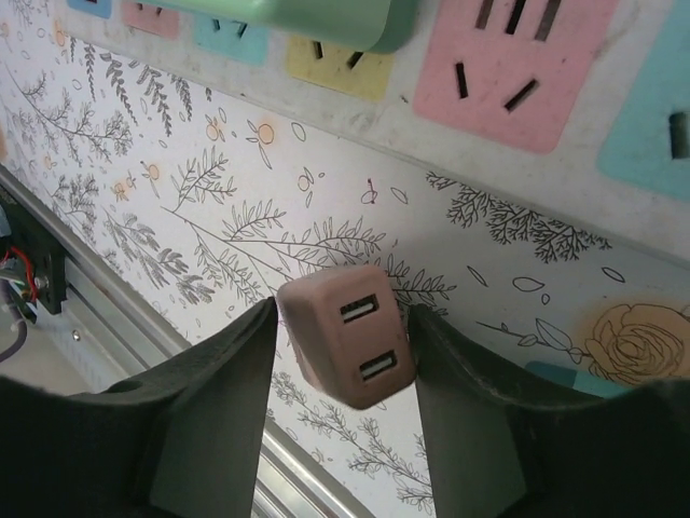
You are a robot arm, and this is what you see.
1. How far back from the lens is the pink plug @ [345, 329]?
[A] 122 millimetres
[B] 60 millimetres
[A]
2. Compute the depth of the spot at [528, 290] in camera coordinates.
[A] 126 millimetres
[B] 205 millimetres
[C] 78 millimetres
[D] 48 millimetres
[A]
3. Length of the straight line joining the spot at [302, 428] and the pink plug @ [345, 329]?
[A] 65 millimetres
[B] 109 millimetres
[B]
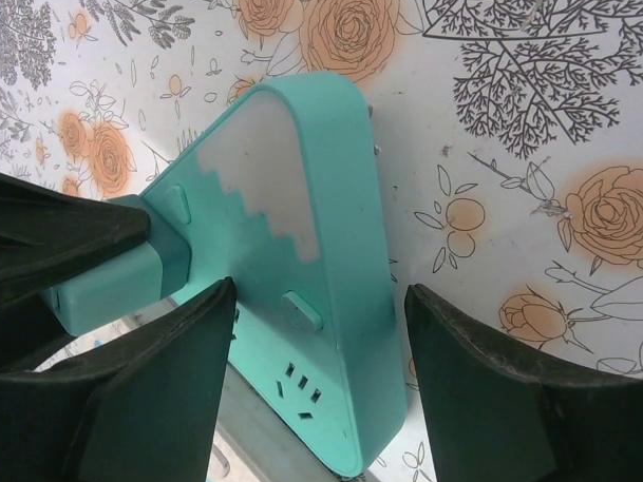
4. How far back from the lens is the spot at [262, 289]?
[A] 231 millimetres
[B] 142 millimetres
[B]
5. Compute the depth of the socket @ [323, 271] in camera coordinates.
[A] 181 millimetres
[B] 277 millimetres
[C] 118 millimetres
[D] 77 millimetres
[C]
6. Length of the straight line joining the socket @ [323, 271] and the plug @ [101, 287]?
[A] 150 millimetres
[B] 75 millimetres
[B]
